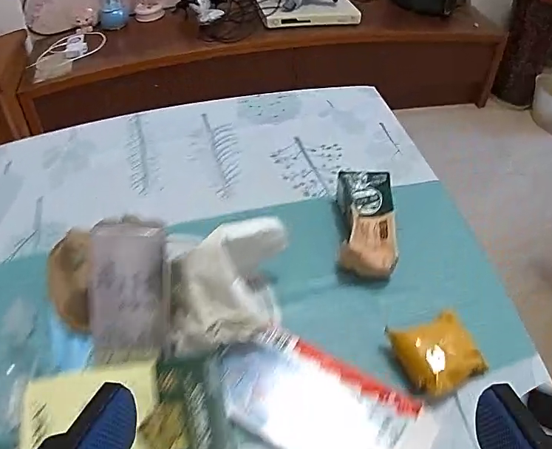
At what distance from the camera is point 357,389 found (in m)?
0.323

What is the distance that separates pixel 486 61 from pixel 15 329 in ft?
5.915

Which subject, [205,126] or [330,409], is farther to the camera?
[205,126]

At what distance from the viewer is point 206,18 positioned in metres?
1.338

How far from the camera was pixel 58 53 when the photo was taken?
4.310 ft

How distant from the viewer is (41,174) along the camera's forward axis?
1.641 feet

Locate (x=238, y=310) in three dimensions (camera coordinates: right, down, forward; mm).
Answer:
(-27, 62, 325)

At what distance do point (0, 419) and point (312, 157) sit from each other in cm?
41.9

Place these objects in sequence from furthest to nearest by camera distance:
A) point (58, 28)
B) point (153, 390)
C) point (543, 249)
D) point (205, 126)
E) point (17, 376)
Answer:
point (58, 28), point (543, 249), point (205, 126), point (17, 376), point (153, 390)

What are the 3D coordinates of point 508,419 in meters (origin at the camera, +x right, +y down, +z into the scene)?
(0.053, 0.044, 0.087)

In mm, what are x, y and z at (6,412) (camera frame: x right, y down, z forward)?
(-230, 151, 311)

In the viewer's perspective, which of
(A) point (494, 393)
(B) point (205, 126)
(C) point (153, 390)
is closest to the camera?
(A) point (494, 393)

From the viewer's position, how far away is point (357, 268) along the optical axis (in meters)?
0.396

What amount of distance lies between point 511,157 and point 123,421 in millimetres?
1766

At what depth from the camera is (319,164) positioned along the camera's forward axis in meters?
0.509

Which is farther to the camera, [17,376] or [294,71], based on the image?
[294,71]

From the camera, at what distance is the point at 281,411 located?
31.4 centimetres

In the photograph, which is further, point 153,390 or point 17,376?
point 17,376

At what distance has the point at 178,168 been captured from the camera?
1.654ft

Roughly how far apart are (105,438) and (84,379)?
0.748 feet

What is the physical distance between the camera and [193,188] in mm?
482

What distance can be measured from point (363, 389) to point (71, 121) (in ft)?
4.297

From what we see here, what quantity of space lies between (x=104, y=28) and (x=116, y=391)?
1620 mm
